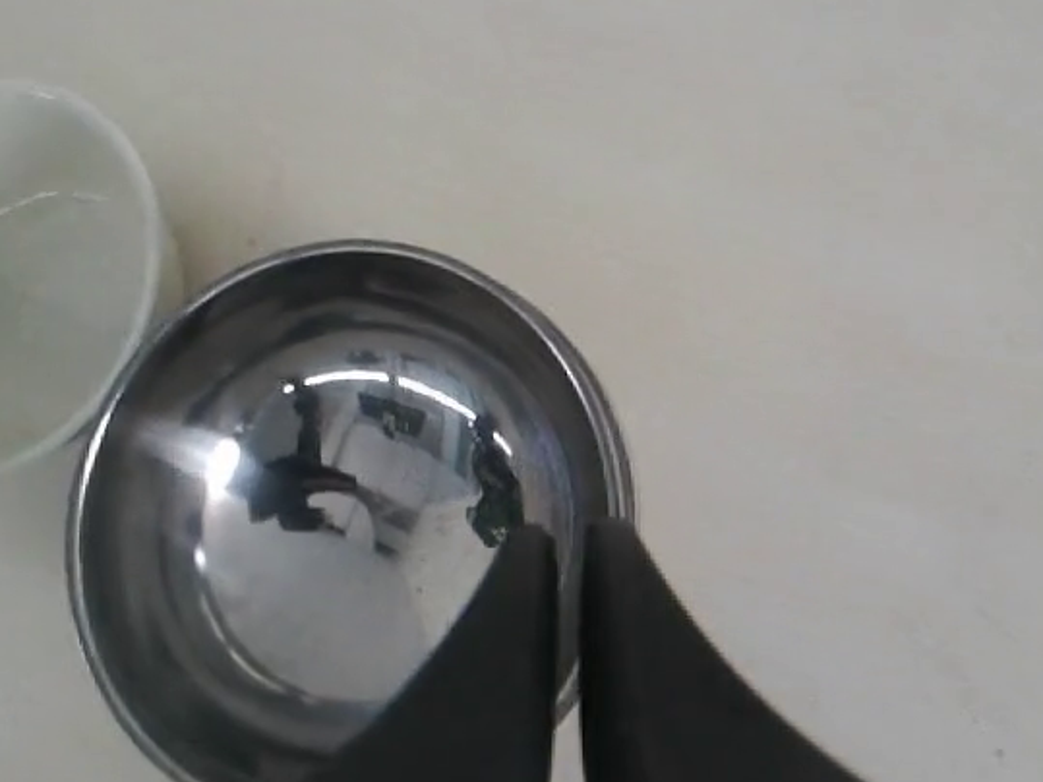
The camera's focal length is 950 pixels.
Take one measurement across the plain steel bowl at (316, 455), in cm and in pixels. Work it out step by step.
Actual size ≈ 13.3 cm
Opposite edges: (72, 594), (614, 420)
Apparent size = √((614 - 72)² + (594 - 420)²) = 569 px
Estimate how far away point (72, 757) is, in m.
0.30
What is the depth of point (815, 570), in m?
0.28
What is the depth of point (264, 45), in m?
0.34
